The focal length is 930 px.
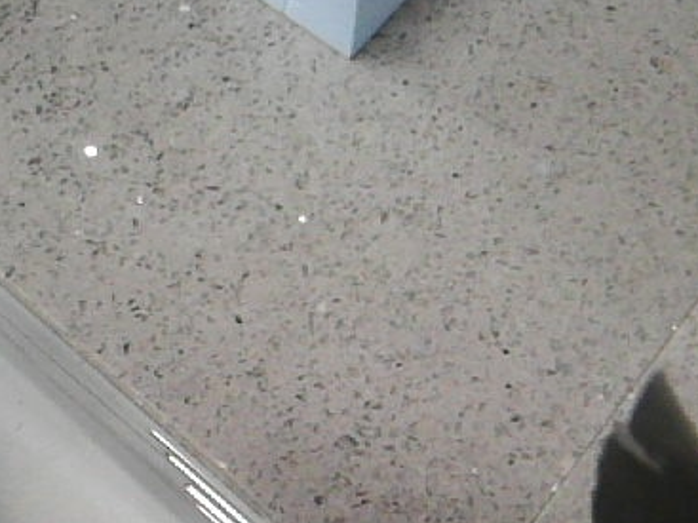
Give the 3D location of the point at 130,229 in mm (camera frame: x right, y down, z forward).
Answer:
(-69, -10, 291)

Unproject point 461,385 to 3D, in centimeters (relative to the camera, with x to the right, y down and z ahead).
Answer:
(3.3, 3.7, 28.2)

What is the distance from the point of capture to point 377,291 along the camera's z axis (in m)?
0.290

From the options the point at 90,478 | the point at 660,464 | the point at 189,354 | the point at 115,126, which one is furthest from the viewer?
the point at 90,478

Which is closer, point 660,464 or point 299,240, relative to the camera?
point 660,464

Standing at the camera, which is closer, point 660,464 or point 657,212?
point 660,464

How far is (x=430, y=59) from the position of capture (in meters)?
0.323

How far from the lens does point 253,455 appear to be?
0.269m

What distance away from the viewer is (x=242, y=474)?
0.266 m

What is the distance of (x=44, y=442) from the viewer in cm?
114.9

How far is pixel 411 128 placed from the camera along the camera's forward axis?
1.026 ft

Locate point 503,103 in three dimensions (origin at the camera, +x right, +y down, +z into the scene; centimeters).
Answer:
(5.1, -5.3, 31.9)

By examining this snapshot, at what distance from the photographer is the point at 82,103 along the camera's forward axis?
0.306 m

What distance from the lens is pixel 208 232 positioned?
0.961ft

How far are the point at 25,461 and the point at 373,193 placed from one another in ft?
3.180

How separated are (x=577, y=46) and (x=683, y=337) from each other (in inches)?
4.13

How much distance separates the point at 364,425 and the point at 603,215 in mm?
103

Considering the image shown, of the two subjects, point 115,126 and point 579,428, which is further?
point 115,126

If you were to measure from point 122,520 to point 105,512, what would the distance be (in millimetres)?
23

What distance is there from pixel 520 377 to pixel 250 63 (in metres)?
0.136

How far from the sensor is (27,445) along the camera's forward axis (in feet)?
3.757

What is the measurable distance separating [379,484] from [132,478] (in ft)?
3.084

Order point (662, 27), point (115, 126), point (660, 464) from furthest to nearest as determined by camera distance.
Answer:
1. point (662, 27)
2. point (115, 126)
3. point (660, 464)
